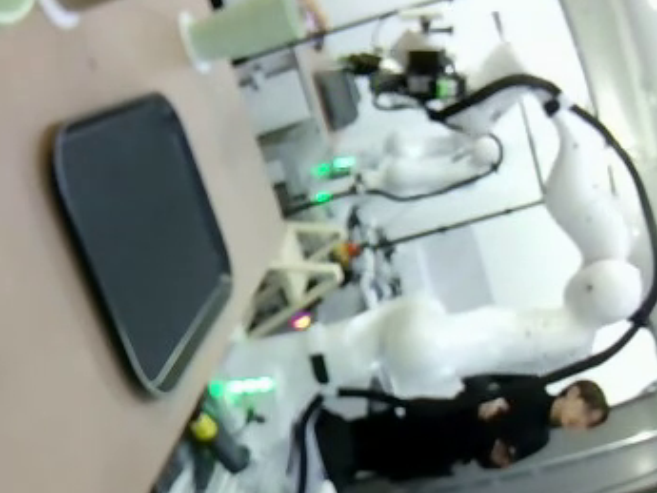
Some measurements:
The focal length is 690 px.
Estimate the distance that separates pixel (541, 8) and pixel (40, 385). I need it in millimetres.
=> 3761 millimetres
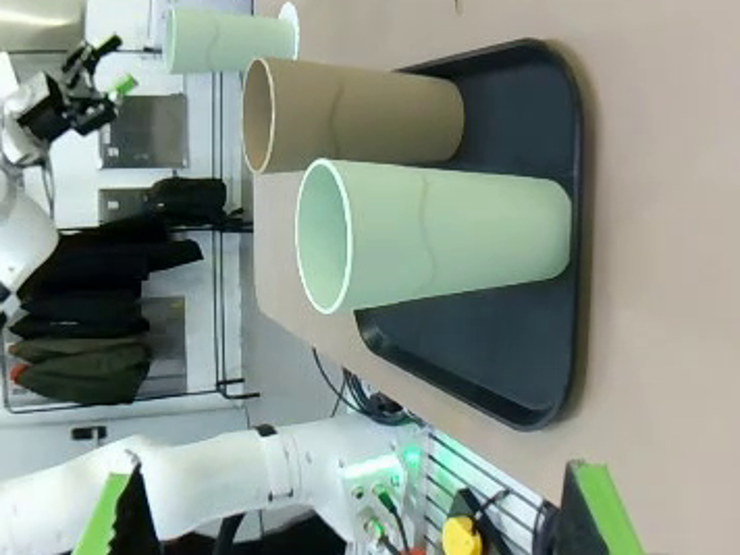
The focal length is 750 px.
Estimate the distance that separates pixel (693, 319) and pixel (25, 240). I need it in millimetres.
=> 916 millimetres
